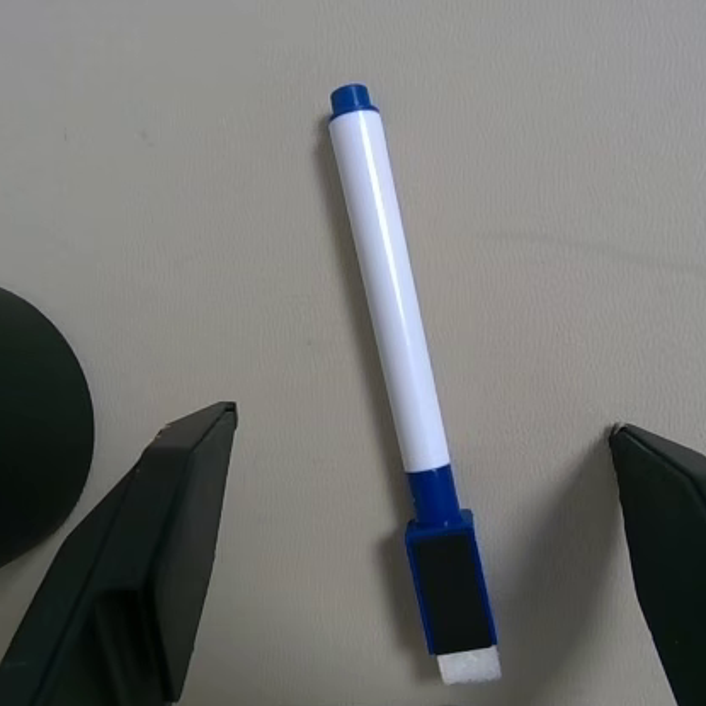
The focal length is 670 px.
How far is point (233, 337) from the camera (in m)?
0.139
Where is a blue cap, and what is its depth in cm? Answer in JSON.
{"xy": [353, 97], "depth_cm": 12.5}
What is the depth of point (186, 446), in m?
0.104
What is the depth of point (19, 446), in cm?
12.0
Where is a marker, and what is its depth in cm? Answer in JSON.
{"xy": [443, 553], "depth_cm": 12.9}
